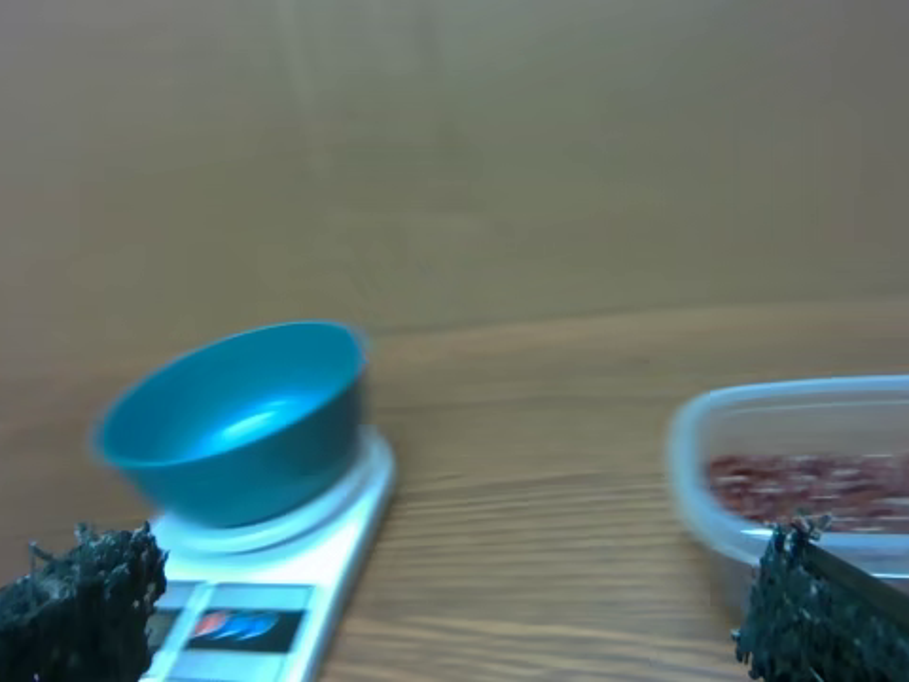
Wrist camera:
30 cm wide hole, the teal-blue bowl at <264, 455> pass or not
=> yep
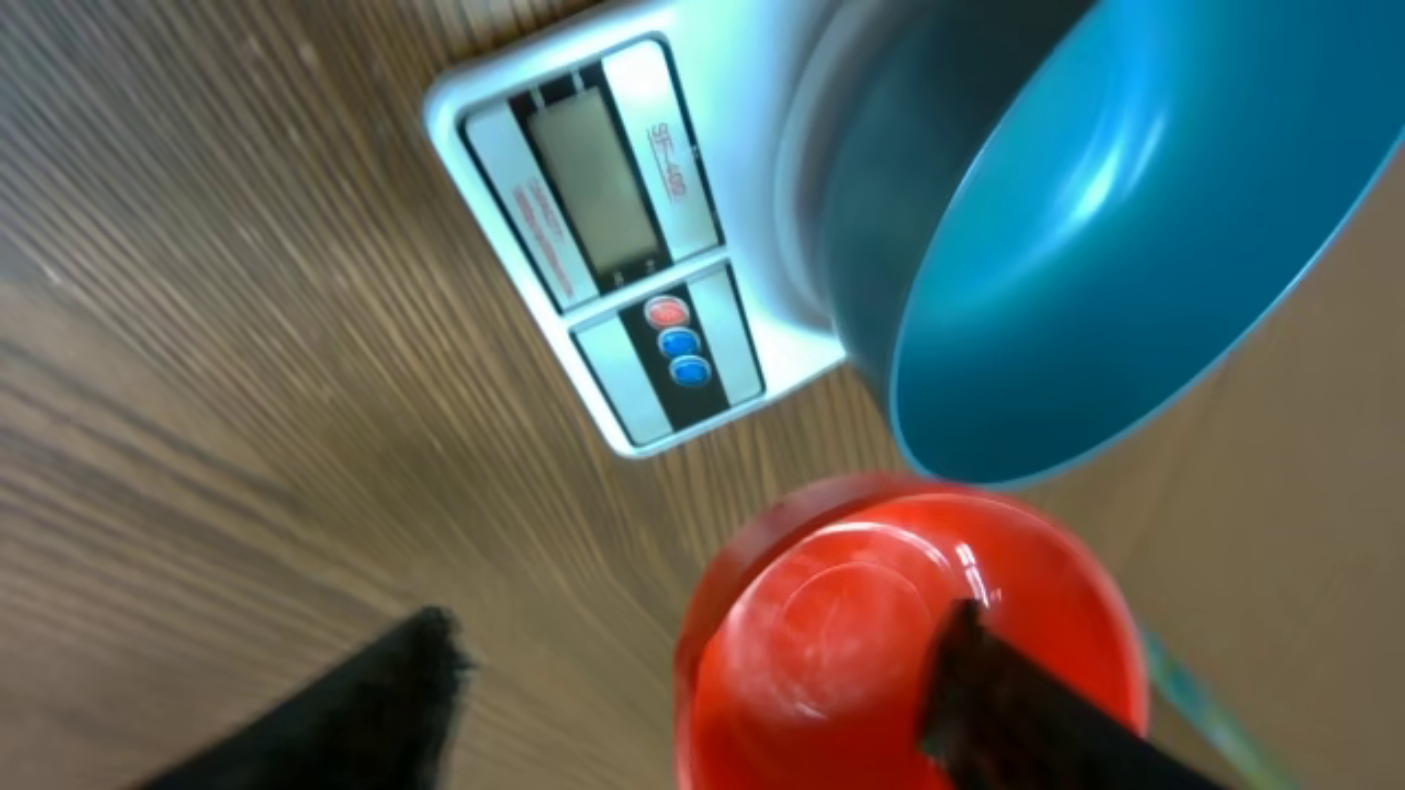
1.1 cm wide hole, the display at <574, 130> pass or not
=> nope
